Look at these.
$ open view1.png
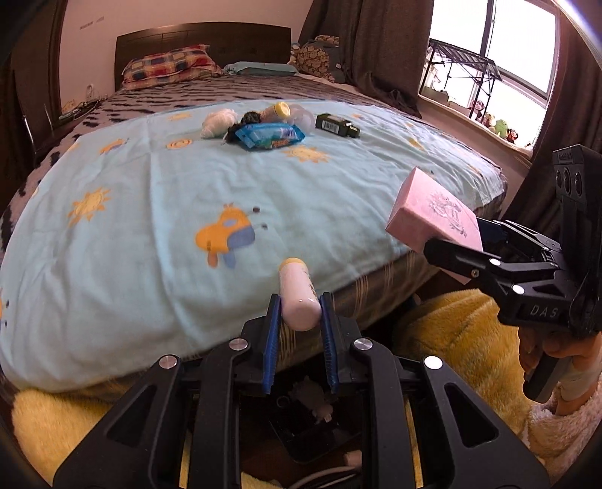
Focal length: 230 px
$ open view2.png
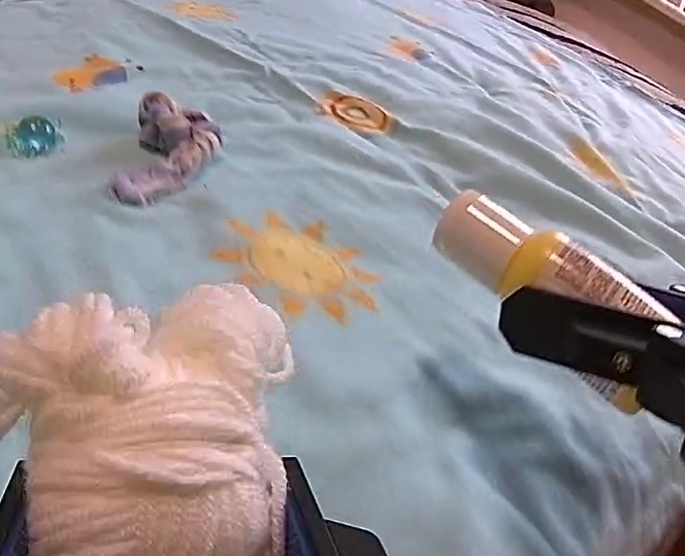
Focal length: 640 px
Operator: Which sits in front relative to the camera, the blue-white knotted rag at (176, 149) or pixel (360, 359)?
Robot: pixel (360, 359)
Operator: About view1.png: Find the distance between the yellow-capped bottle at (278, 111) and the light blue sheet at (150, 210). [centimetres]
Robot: roughly 24.2 centimeters
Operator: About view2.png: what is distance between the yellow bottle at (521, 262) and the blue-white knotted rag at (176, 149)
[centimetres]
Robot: roughly 18.1 centimeters
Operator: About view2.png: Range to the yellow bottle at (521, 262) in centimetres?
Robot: roughly 17.4 centimeters
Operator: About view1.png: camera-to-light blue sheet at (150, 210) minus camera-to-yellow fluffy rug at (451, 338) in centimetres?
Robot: roughly -15.9 centimeters
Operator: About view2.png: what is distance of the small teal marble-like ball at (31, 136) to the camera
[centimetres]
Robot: roughly 28.0 centimeters
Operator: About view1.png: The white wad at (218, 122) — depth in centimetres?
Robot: roughly 30.1 centimeters
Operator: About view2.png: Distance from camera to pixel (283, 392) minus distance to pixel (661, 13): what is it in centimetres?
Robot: roughly -92.4 centimeters
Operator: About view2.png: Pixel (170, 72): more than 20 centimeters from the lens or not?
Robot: yes
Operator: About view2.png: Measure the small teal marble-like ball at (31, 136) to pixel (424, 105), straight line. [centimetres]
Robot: roughly 25.2 centimeters
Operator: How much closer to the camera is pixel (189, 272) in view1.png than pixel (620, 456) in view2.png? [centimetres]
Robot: 8.1 centimeters
